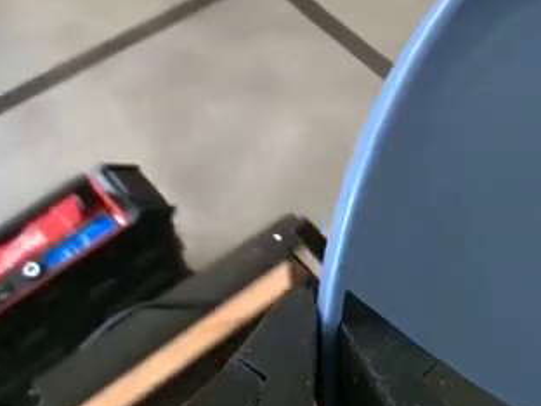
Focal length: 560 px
### Tell me which of the surface at (x=16, y=271) and the surface at (x=401, y=283) is more distant from the lens.
the surface at (x=16, y=271)

### Could you estimate how far the surface at (x=4, y=363) is from the camera? Measure in inches.
~40.0 inches

### Does the camera see the surface at (x=351, y=226) from a shorter distance than the surface at (x=363, y=366)? True or false?
false

### What's the depth to the surface at (x=30, y=278)? Measure in inches.
~38.1 inches

### Would the surface at (x=33, y=323) be more than 94 inches from the camera in this shot? True or false?
false

### How far is the surface at (x=30, y=278) located from the surface at (x=351, y=226)? Measure in inches.
~38.6 inches

